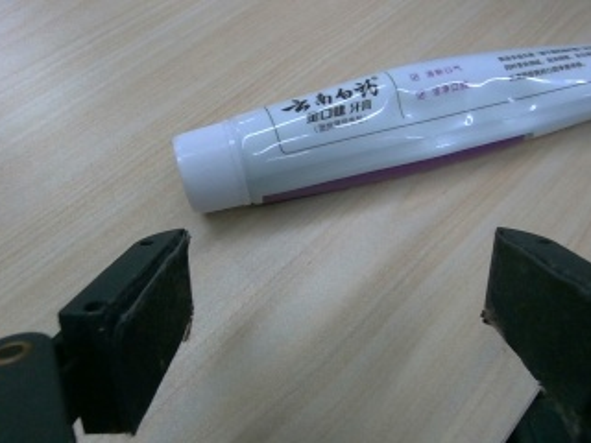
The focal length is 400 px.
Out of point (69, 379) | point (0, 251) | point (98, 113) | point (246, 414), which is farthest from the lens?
point (98, 113)

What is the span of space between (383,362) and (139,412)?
0.07 m

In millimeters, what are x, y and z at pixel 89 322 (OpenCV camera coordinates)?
(-32, 16, 63)

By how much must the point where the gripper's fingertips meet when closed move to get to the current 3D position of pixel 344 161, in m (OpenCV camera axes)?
(0.003, -0.027, 0.018)

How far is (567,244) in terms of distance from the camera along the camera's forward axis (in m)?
0.14

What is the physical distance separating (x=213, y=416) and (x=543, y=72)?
16.0 cm

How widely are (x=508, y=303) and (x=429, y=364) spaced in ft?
0.14

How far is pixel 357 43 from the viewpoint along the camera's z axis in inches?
7.21

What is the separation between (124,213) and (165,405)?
2.62 inches

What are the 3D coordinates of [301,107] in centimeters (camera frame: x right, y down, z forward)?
(0.2, -3.6, 12.9)

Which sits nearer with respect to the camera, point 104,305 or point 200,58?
point 104,305

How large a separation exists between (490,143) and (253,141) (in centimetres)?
8.6

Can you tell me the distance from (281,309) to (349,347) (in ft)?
0.08

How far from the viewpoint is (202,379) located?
0.386 feet

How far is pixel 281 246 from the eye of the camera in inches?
5.39

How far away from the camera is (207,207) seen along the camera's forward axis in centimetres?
13.1

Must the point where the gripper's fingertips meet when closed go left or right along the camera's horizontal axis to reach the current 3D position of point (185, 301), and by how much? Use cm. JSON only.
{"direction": "left", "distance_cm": 3.9}

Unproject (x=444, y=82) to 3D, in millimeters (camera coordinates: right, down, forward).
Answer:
(52, -48, 137)

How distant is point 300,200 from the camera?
5.72 inches

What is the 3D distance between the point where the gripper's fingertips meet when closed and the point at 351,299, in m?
0.02

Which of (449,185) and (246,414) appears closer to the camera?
(246,414)

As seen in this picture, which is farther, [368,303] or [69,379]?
[368,303]

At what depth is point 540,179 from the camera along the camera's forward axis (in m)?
0.15

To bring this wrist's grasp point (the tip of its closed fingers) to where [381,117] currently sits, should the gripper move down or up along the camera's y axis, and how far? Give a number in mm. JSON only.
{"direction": "up", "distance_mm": 42}

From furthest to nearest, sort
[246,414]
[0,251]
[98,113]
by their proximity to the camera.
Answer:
[98,113] → [0,251] → [246,414]

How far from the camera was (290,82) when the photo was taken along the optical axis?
17.2 cm

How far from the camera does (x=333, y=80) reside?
172 mm
